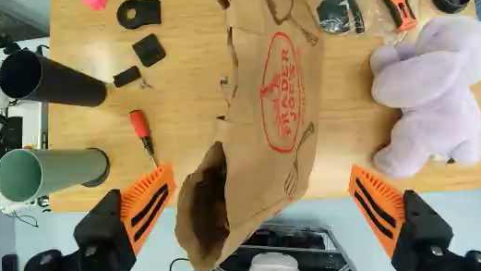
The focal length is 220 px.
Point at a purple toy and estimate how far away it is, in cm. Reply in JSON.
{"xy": [442, 90], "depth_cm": 35.6}
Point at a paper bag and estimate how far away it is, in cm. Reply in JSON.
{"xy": [267, 104], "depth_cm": 28.9}
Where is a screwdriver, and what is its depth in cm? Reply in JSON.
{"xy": [144, 134], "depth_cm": 51.0}
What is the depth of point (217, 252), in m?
0.229
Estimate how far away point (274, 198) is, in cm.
27.4
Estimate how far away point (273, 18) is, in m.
0.292
